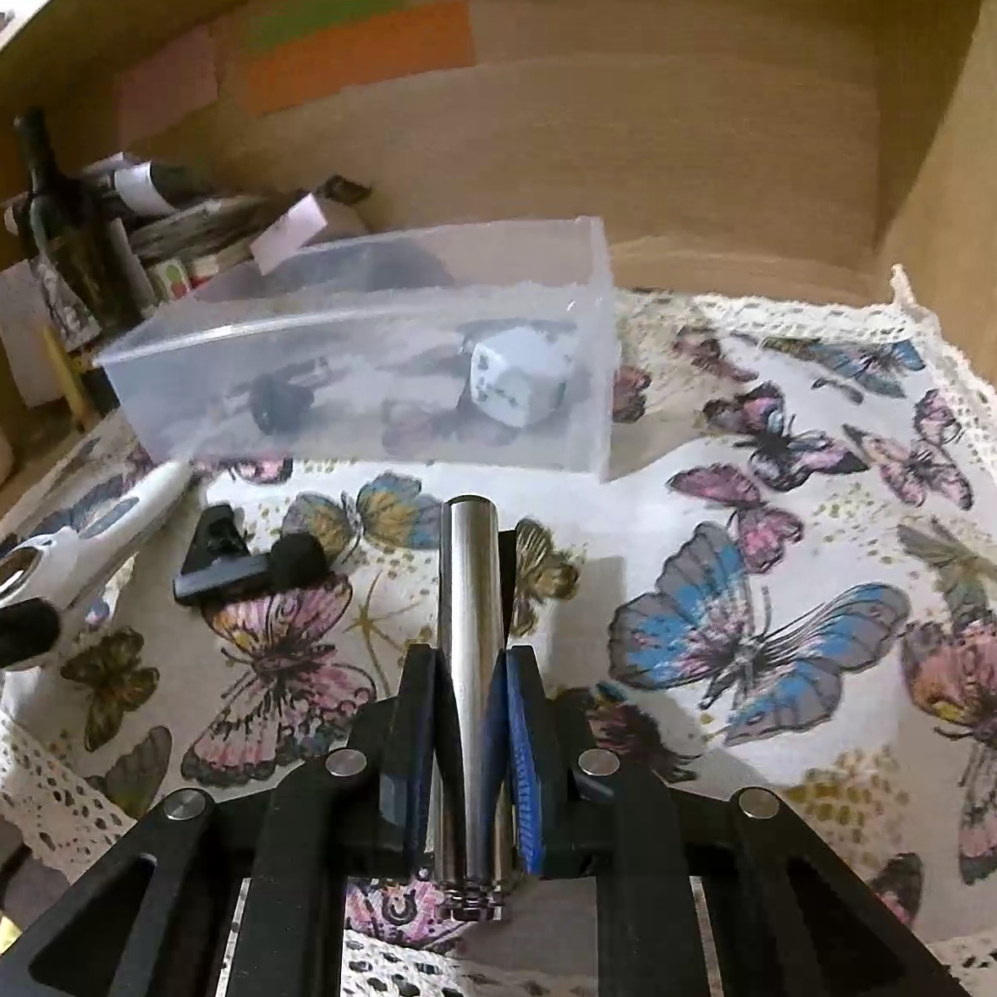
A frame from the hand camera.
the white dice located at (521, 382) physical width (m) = 0.036
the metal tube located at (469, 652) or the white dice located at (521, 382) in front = metal tube
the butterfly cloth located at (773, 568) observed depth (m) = 0.156
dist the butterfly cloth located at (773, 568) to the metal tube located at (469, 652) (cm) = 11.4
